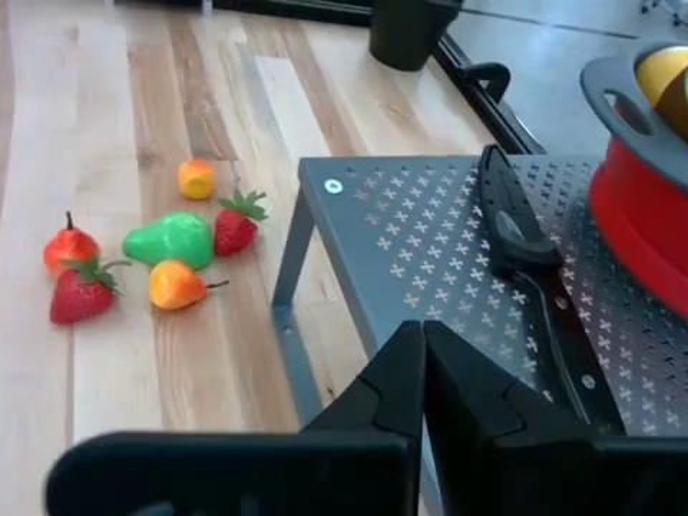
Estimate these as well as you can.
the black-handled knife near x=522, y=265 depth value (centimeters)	21.0
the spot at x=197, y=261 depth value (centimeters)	34.1
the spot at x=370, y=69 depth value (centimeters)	60.3
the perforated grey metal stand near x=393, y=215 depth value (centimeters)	22.9
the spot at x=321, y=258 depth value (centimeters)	38.0
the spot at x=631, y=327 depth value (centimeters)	21.0
